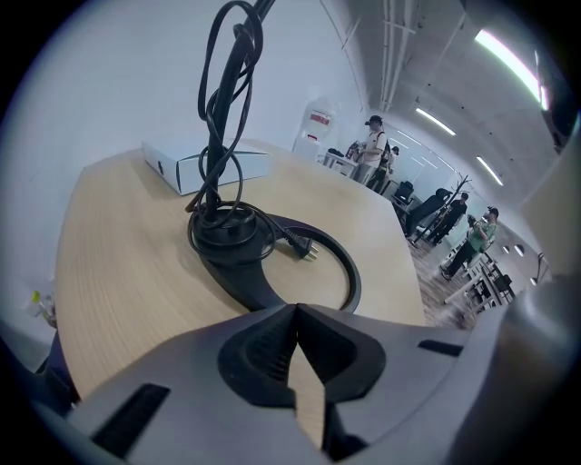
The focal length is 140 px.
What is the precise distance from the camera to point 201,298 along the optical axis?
4.28 inches

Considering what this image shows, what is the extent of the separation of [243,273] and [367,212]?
404mm

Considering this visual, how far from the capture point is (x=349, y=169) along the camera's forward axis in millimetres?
2020

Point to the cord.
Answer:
(221,119)

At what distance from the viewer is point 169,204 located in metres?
0.174

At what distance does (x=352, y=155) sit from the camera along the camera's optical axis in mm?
2131

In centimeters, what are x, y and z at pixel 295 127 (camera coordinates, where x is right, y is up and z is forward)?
(2.8, 108.8, 118.9)

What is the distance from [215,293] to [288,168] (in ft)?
1.592

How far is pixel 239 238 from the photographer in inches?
5.79

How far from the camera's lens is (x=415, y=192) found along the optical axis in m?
3.229

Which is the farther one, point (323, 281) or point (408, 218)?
point (408, 218)

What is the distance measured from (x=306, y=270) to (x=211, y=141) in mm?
167

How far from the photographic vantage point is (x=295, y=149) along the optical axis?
1380 millimetres

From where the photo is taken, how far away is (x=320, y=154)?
55.58 inches

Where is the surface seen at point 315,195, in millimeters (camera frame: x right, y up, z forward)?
(62, 105, 363)

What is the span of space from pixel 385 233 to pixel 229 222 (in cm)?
37.1

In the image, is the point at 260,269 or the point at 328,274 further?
the point at 328,274

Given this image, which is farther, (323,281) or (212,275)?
(323,281)
